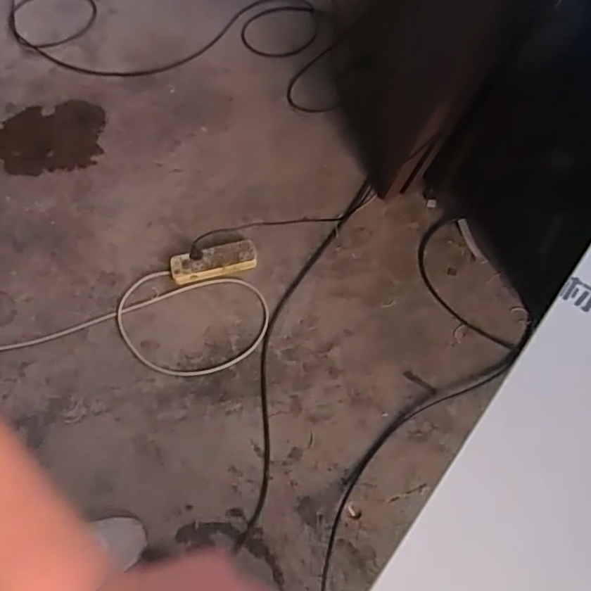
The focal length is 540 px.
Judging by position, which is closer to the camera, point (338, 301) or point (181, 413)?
point (181, 413)

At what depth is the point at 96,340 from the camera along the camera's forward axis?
1347 mm

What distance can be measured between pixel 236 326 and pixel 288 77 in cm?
99.6

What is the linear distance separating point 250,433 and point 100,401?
36.6cm

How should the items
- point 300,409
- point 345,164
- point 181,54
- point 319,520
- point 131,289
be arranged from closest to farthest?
point 319,520 → point 300,409 → point 131,289 → point 345,164 → point 181,54

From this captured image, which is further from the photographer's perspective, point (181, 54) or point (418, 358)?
point (181, 54)

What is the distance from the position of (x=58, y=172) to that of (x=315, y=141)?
80.6 cm

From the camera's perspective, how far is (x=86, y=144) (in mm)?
1708

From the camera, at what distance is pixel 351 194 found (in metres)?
1.634

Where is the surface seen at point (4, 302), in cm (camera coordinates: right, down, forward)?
(-76.1, 1.9, 140.8)

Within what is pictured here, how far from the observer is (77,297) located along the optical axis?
56.05 inches

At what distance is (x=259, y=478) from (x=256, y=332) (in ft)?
1.160

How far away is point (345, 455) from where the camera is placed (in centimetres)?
121.5

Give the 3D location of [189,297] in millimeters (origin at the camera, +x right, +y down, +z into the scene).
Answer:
(-277, 5, 1409)

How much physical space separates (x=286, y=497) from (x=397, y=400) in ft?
1.119

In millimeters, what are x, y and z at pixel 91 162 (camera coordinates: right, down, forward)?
(-632, -412, 1671)

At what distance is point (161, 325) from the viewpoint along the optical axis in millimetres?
1361

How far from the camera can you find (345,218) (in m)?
1.513

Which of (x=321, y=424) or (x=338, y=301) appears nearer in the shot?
(x=321, y=424)

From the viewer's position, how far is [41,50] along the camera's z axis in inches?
77.09

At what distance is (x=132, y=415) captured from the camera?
1261 mm

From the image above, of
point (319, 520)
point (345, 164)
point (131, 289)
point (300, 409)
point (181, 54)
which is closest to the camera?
point (319, 520)

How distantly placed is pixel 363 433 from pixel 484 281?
560mm
